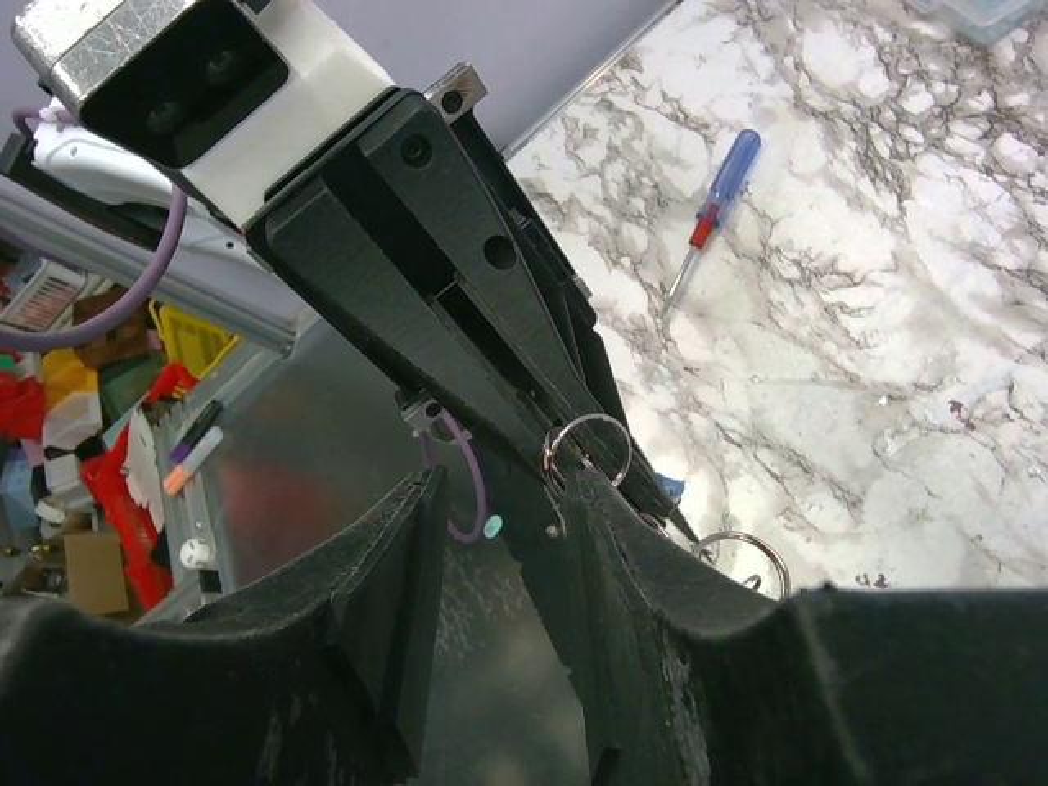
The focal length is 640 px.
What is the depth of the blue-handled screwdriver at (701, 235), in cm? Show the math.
Real size ≈ 19.0 cm
Edge pixels: (661, 317), (754, 131)
Apparent size = √((754 − 661)² + (317 − 131)²) = 208 px
Depth = focal length × real size / apparent size = 640 × 19.0 / 208 = 58.5 cm
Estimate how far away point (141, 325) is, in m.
2.105
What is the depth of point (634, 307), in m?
0.614
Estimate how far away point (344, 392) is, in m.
0.788
